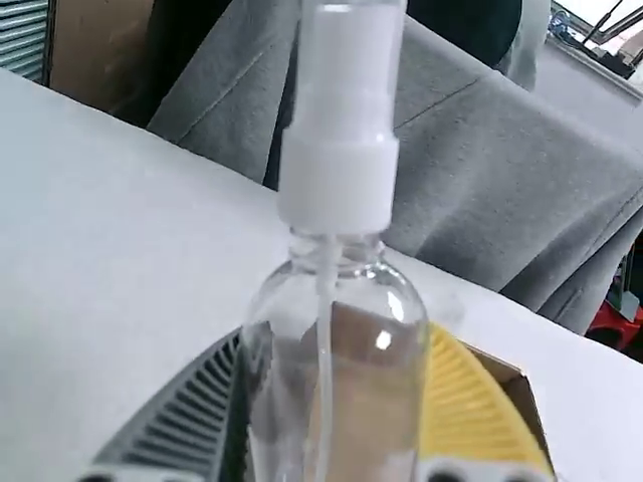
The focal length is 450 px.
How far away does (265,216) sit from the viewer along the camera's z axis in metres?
0.411

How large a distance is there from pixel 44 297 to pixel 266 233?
0.177 m

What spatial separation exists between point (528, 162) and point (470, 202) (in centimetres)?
6.4

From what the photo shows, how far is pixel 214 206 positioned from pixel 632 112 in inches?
85.29

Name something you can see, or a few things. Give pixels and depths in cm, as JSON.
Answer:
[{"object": "bottle", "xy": [333, 322], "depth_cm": 9.1}]

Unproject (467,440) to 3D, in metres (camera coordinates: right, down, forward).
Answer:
(0.026, 0.036, 0.082)

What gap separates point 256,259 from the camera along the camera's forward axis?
363mm

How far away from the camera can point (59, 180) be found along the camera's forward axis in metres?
0.331

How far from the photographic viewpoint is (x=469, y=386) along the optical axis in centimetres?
9.5

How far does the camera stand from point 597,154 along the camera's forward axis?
0.425 metres

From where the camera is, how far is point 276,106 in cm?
43.0

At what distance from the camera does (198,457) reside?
80mm

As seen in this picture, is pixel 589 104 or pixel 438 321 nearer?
pixel 438 321

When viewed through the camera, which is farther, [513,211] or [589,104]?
[589,104]

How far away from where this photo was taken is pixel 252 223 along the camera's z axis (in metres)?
0.394

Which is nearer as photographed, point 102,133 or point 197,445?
point 197,445

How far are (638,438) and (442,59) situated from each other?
382 mm

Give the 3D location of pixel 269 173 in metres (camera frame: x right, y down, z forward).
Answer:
(-0.056, -0.073, 0.480)
